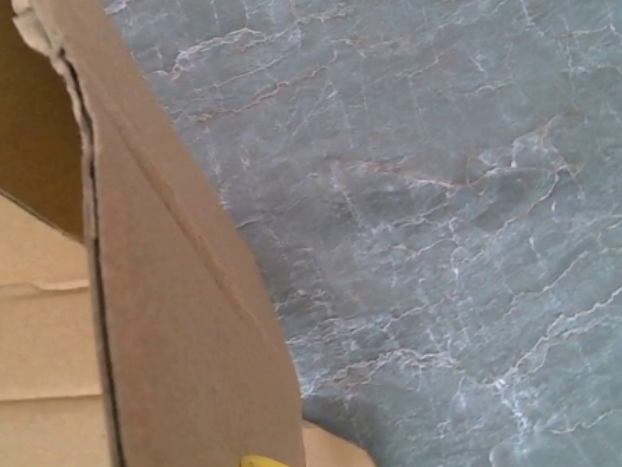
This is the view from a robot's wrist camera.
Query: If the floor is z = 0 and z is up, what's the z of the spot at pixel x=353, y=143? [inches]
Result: 0.0 inches
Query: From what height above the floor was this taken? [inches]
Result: 8.2 inches
